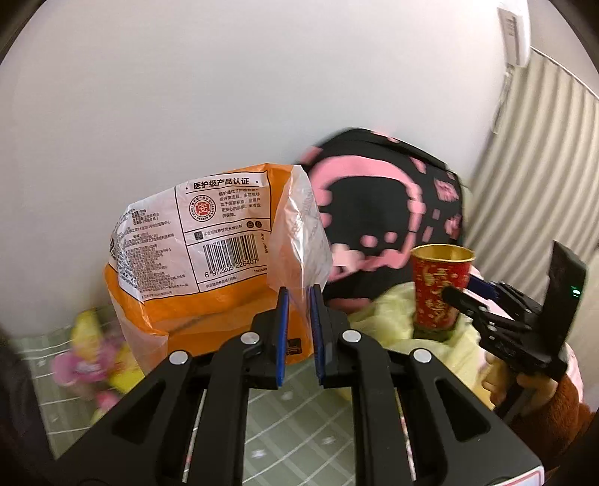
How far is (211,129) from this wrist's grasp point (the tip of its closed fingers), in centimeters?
21.0

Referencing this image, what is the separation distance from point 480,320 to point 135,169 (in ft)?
1.200

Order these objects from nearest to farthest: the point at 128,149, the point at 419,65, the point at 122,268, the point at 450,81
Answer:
the point at 122,268
the point at 128,149
the point at 419,65
the point at 450,81

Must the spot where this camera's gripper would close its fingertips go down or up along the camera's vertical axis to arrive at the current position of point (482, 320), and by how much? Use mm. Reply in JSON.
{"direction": "down", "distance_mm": 34}

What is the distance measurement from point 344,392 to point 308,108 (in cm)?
40.3

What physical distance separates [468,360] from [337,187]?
32.8cm

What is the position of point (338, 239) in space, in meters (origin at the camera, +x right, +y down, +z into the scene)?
(0.064, 0.000, 0.345)

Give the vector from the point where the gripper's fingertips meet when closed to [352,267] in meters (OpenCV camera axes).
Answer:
(0.088, 0.009, 0.227)

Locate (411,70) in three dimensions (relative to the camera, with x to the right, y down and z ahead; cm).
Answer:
(24.0, -35.4, 34.1)

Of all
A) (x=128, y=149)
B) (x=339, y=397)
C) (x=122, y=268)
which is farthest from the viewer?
(x=339, y=397)

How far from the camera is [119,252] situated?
4.30 inches

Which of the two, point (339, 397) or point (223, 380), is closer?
point (223, 380)

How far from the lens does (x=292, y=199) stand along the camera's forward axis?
12.1 cm

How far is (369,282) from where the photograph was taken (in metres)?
0.402

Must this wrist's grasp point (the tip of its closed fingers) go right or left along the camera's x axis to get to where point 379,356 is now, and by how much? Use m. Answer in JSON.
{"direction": "right", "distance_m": 0.027}

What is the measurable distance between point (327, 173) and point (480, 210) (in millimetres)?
1888

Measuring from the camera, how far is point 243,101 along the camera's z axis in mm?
228

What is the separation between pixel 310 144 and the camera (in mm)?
328

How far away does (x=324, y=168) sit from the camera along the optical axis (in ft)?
1.004

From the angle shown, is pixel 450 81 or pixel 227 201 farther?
pixel 450 81

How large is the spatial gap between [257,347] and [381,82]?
43.8 cm

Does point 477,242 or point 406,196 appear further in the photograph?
point 477,242

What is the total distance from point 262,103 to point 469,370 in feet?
1.488

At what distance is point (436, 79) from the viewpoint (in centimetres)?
40.6

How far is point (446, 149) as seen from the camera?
698 mm

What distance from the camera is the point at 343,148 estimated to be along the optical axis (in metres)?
0.328

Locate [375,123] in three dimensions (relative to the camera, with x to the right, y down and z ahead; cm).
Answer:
(15.0, -22.1, 38.2)
